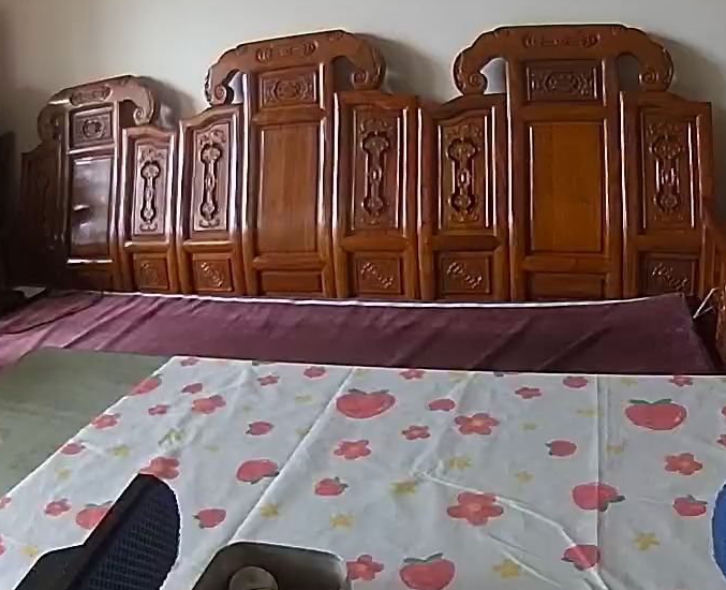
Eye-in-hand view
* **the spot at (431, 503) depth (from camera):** 0.67 metres
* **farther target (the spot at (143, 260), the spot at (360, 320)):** the spot at (143, 260)
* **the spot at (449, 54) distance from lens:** 1.57 metres
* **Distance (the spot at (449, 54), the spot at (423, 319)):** 0.67 metres
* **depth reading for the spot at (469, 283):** 1.58 metres
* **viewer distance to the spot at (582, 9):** 1.42 metres
